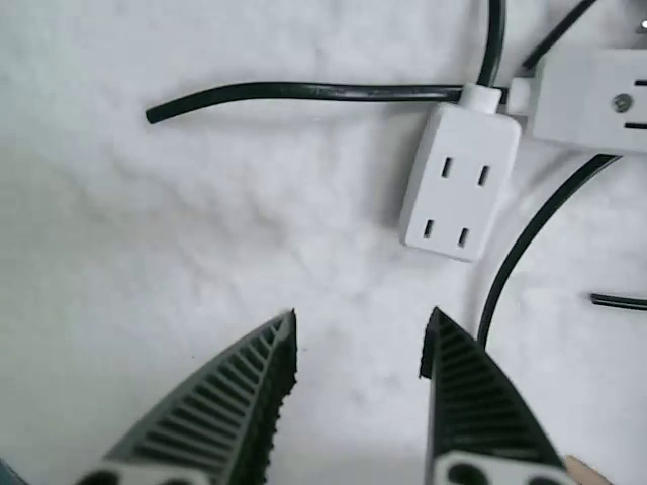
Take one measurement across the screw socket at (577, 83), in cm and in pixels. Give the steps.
Actual size: about 3.0 cm
Edges: (577, 49), (577, 146)
Apparent size = 146 - 49 = 97 px
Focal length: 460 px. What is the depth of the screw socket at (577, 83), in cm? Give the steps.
Depth = focal length * actual size / apparent size = 460 * 3.0 / 97 = 14.2 cm
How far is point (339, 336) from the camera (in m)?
0.199
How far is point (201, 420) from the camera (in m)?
0.087
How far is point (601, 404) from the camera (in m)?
0.209
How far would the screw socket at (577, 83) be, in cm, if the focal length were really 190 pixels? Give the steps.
Depth = focal length * actual size / apparent size = 190 * 3.0 / 97 = 5.9 cm
